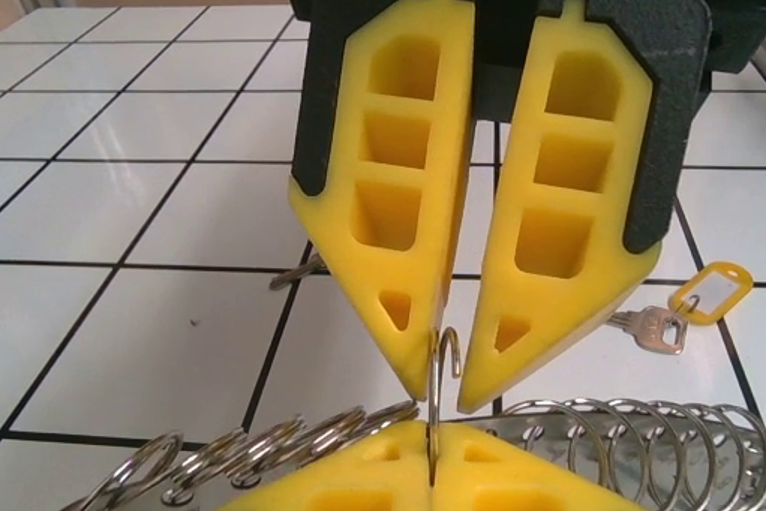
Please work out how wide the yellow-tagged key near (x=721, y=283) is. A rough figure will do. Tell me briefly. 2 cm
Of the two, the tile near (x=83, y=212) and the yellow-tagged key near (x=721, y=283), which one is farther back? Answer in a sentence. It would be the tile.
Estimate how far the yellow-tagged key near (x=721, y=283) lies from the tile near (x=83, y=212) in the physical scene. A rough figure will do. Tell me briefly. ~36 cm
